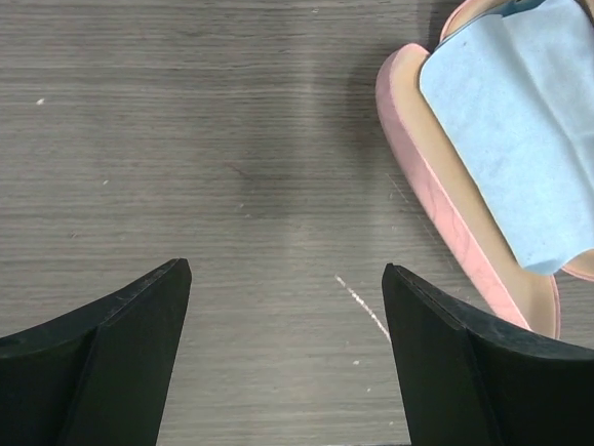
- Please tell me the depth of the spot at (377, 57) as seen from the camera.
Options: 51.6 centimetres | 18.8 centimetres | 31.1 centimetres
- 18.8 centimetres
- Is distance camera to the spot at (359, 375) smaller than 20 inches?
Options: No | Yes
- Yes
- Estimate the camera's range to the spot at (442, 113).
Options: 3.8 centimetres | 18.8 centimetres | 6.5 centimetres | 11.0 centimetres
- 18.8 centimetres
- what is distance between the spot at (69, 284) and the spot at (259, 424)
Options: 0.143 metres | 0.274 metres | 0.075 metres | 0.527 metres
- 0.143 metres
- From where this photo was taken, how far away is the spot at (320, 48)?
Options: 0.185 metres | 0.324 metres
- 0.185 metres
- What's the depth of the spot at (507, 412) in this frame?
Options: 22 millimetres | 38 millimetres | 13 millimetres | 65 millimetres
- 65 millimetres
